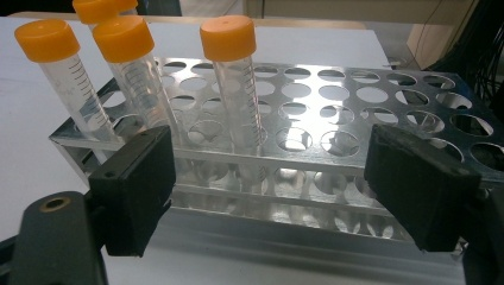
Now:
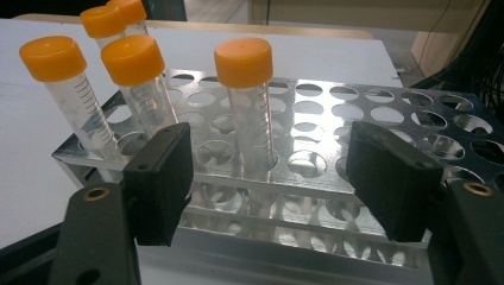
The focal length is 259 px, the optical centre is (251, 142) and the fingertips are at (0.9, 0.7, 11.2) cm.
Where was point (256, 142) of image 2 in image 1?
[244, 118]
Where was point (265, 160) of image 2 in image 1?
[254, 136]
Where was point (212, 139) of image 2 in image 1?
[203, 119]
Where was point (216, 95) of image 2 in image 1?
[208, 80]
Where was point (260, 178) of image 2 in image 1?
[250, 153]
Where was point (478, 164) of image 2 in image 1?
[456, 135]
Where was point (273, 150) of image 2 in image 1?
[261, 125]
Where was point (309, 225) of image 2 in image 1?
[299, 199]
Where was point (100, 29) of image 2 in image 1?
[92, 14]
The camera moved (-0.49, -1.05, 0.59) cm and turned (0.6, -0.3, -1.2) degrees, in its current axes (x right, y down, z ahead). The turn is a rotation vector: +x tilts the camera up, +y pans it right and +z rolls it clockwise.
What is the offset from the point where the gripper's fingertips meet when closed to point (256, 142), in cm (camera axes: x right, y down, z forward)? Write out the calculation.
Same point in image 1: (244, 118)
Lens distortion: small
With the camera's turn undone = (244, 118) rotated by (-0.6, 0.3, 1.2) degrees = (246, 121)
Shift in y = 121 − 142 = -21 px
Pixels from centre = 121 − 142 = -21 px
Depth = (focal length × move down − pixels from centre × move ahead) ÷ shift = (259 × (-1.05) − (-21) × 0.59) ÷ (-21) = (-271.95 − (-12.39)) ÷ (-21) = -259.56 ÷ (-21) = 12.4 cm
Right of the camera = (x − centre x) × depth ÷ focal length = (256 − 251) × 12.4 ÷ 259 = 0.2 cm
Down from the camera = (y − centre y) × depth ÷ focal length = (142 − 142) × 12.4 ÷ 259 = 0.0 cm
Offset = (right, down, depth) − fingertips = (0.2, 0.0, 12.4) − (0.9, 0.7, 11.2) = (-0.7, -0.7, 1.2) cm
Would closing now pinch that exact spot? maybe
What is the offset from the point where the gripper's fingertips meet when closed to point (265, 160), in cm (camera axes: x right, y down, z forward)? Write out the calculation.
Same point in image 1: (254, 136)
Lens distortion: small
With the camera's turn undone = (254, 136) rotated by (-0.6, 0.3, 1.2) degrees = (255, 139)
Shift in y = 139 − 160 = -21 px
Pixels from centre = 139 − 142 = -3 px
Depth = (focal length × move down − pixels from centre × move ahead) ÷ shift = (259 × (-1.05) − (-3) × 0.59) ÷ (-21) = (-271.95 − (-1.77)) ÷ (-21) = -270.18 ÷ (-21) = 12.9 cm
Right of the camera = (x − centre x) × depth ÷ focal length = (265 − 251) × 12.9 ÷ 259 = 0.7 cm
Down from the camera = (y − centre y) × depth ÷ focal length = (160 − 142) × 12.9 ÷ 259 = 0.9 cm
Offset = (right, down, depth) − fingertips = (0.7, 0.9, 12.9) − (0.9, 0.7, 11.2) = (-0.2, 0.2, 1.7) cm
Would closing now pinch that exact spot? no
